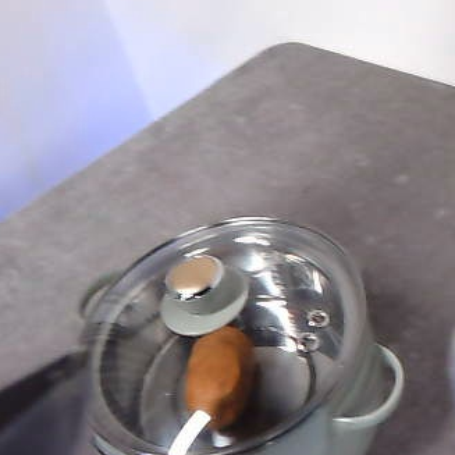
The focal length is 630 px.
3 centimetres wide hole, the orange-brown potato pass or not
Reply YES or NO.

NO

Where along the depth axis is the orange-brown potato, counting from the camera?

50.8 centimetres

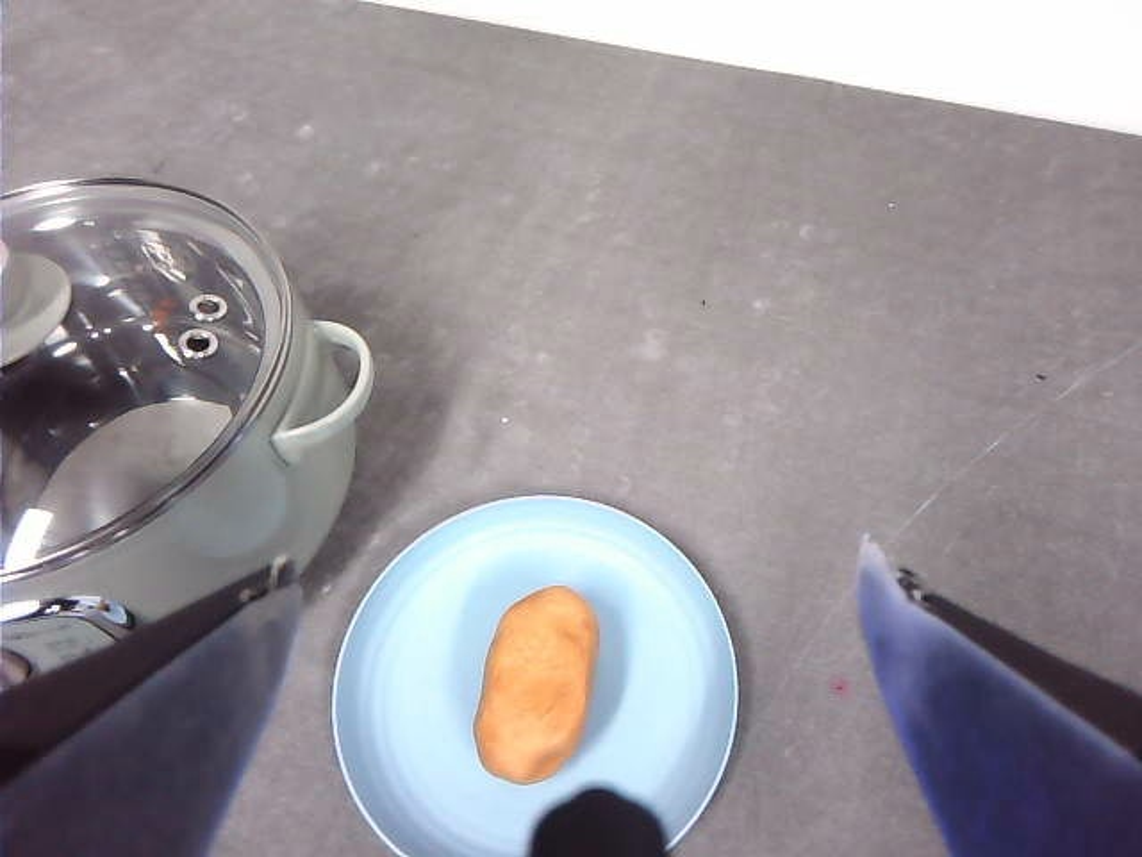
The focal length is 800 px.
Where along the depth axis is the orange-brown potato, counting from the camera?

37.4 centimetres

